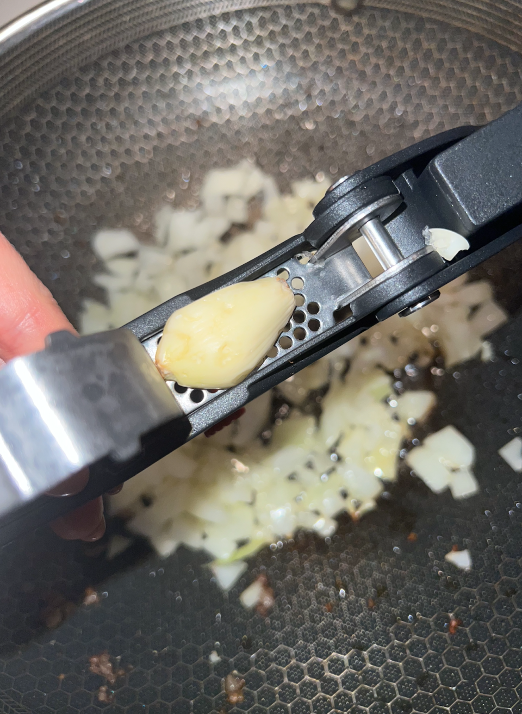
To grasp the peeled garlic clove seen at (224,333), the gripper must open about 1.8 cm.
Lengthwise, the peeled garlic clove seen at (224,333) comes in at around 3.1 cm.
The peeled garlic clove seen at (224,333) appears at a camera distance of 13.7 cm.
